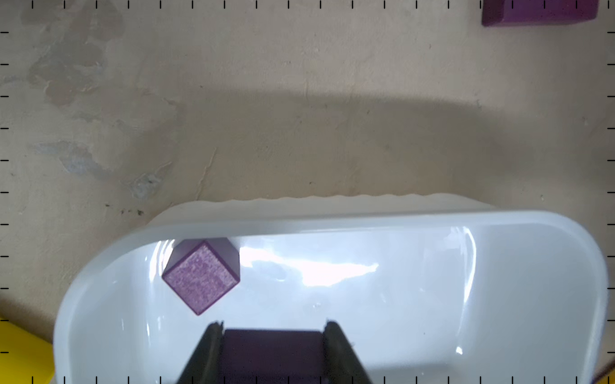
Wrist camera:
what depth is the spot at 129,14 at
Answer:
Approximately 14.0 cm.
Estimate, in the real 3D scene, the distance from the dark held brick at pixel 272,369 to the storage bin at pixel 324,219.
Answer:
5.3 cm
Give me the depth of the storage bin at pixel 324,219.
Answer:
It's roughly 12.2 cm from the lens.
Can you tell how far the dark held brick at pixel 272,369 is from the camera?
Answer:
It's 8.4 cm away.
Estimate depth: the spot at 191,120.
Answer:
16.1 cm.
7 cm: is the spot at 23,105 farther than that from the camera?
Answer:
yes
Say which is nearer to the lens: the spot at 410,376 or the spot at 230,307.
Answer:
The spot at 230,307 sits closer.
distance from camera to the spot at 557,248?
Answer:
Maybe 16.5 cm.
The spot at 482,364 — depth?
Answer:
The spot at 482,364 sits about 22.6 cm away.
